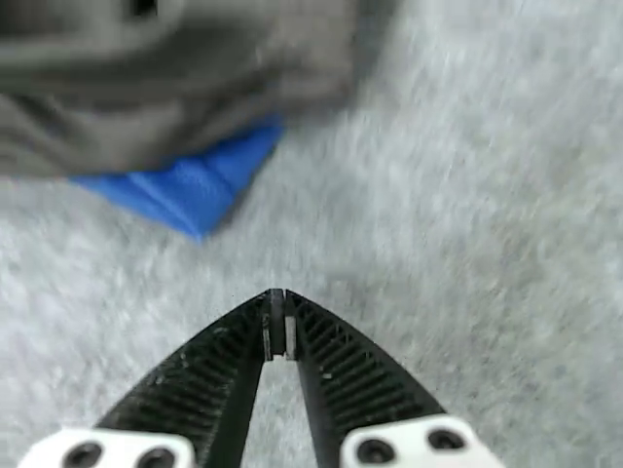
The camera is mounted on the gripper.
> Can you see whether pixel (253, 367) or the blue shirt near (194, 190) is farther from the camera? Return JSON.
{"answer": "blue shirt near (194, 190)"}
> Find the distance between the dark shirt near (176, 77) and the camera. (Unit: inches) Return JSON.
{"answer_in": 3.7}
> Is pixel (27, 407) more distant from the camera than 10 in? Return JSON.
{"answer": false}
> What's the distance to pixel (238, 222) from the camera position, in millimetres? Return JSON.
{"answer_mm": 149}
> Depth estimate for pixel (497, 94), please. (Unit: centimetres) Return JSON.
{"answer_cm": 14.7}
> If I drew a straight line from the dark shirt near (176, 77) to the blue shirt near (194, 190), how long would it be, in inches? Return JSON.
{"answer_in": 1.8}
